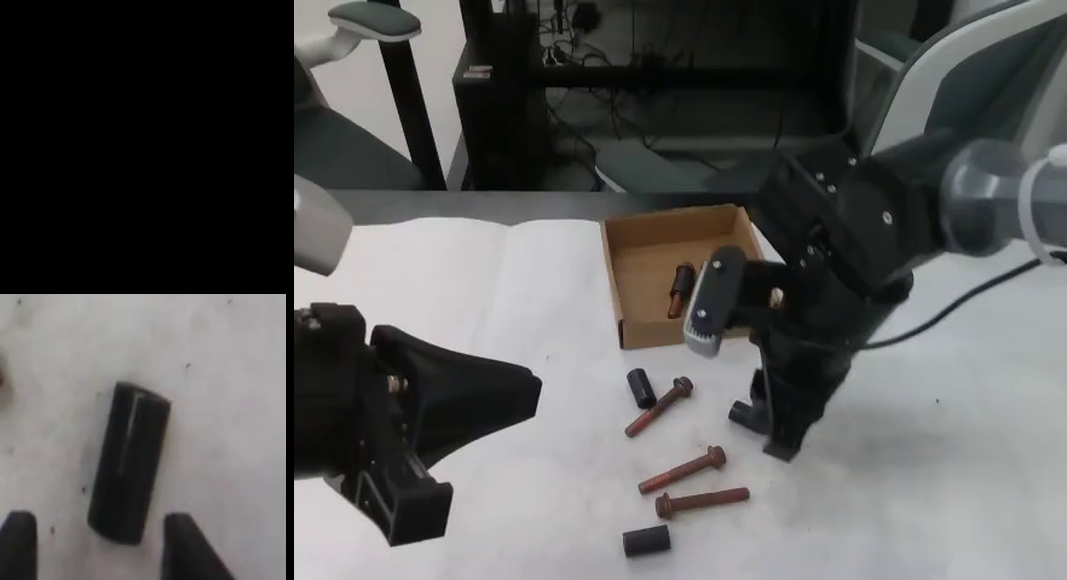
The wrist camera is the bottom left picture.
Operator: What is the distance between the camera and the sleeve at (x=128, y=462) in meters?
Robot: 0.151m.
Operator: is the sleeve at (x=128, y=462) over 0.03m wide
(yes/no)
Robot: No.
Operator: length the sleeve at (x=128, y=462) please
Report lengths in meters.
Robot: 0.042m.
